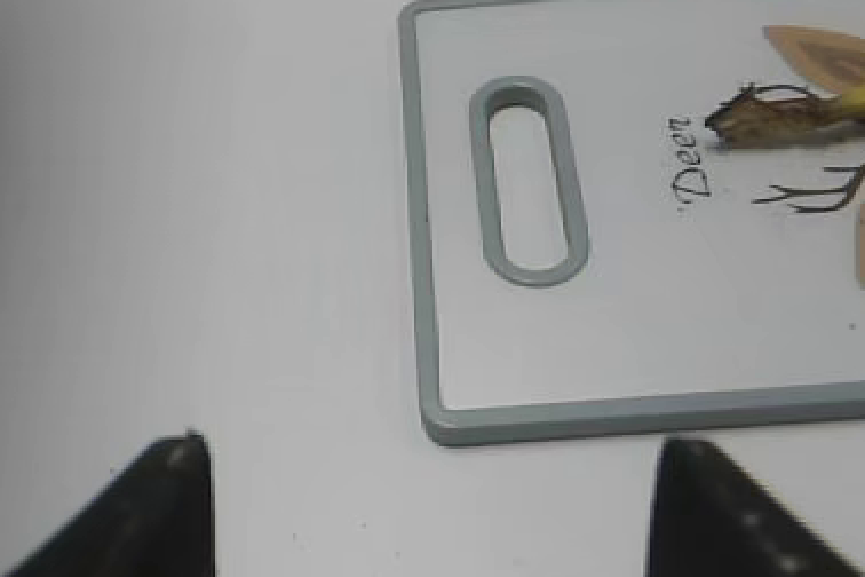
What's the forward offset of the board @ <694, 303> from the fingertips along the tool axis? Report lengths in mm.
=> Estimated 269 millimeters.
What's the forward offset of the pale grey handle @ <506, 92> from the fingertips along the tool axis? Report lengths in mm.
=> Estimated 370 millimeters.
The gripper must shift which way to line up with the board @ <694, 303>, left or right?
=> For the board @ <694, 303>, it's right.
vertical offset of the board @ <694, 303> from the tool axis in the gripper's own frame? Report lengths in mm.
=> Move 96 millimeters down.
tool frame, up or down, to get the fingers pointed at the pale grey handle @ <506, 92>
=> You'd move down.
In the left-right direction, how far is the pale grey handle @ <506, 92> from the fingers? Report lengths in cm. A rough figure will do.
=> Maybe 4 centimeters right.
